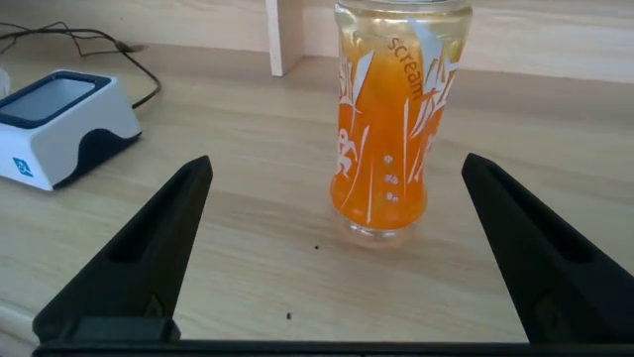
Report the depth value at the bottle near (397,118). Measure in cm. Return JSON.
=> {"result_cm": 17.2}
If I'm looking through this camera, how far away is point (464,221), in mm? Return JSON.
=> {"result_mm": 253}
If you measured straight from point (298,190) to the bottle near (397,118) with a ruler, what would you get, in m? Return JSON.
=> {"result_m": 0.137}
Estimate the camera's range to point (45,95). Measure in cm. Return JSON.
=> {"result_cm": 32.9}
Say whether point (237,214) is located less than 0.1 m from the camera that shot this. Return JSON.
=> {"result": false}
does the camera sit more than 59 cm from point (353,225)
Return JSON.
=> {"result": false}
